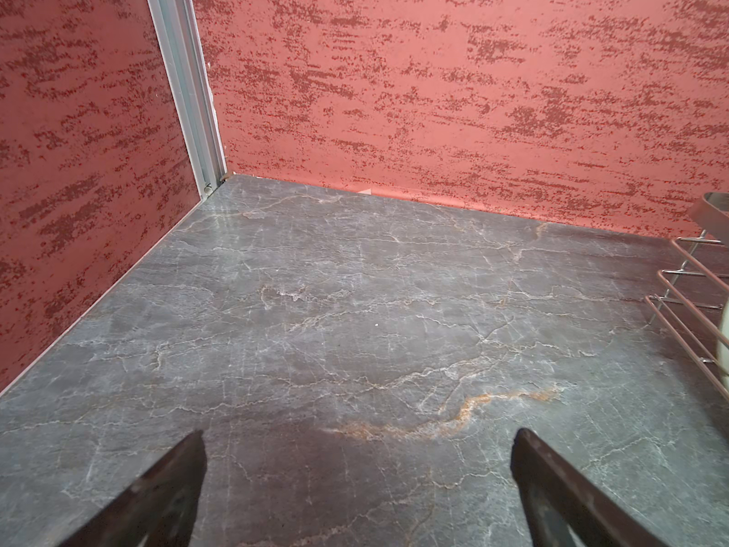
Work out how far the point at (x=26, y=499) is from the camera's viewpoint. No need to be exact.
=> It's about 16cm away.
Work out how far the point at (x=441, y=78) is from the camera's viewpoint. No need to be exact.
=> It's about 36cm away.
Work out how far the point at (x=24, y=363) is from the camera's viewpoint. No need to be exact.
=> It's about 26cm away.
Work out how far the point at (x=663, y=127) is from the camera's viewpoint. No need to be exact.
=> It's about 36cm away.
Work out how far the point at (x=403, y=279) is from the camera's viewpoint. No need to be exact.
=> It's about 31cm away.
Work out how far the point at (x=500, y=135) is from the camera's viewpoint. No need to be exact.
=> It's about 39cm away.
